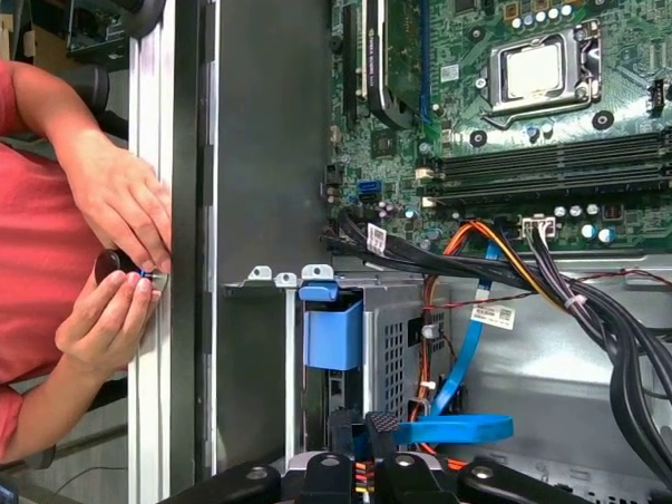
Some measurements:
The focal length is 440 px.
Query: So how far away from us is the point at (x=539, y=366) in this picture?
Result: 302 millimetres.
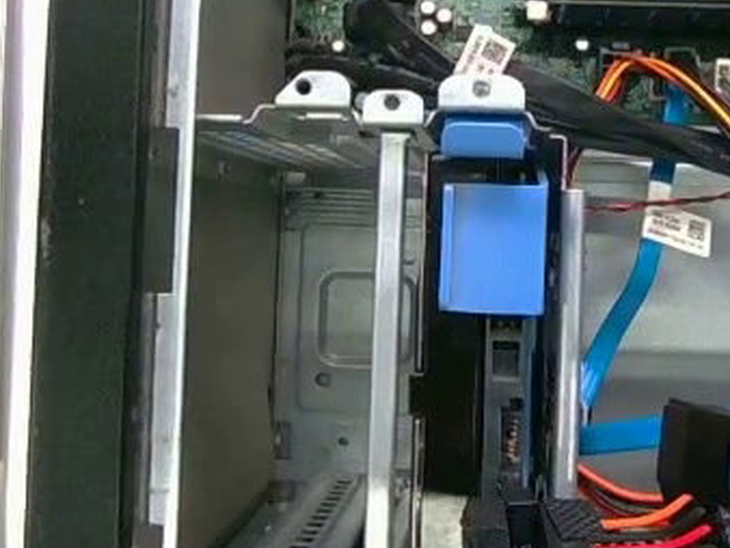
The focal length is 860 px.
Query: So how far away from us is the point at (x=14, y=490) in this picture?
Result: 367 millimetres.
